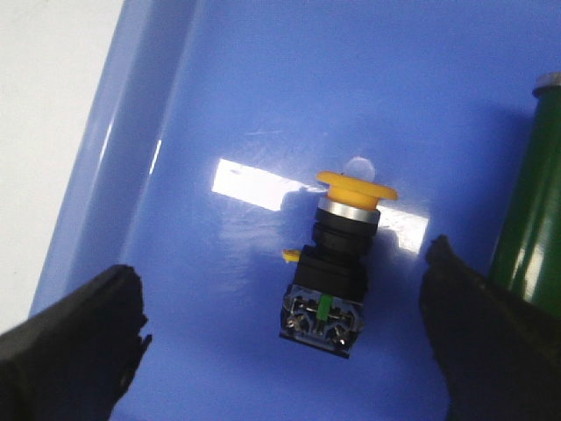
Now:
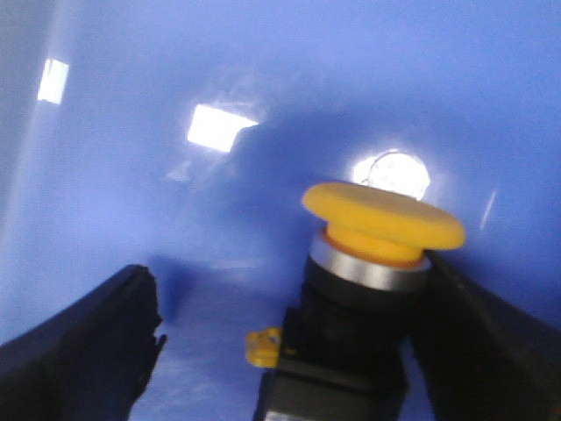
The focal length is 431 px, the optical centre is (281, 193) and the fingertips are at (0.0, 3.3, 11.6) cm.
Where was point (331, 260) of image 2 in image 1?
[330, 206]
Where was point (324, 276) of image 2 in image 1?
[326, 215]
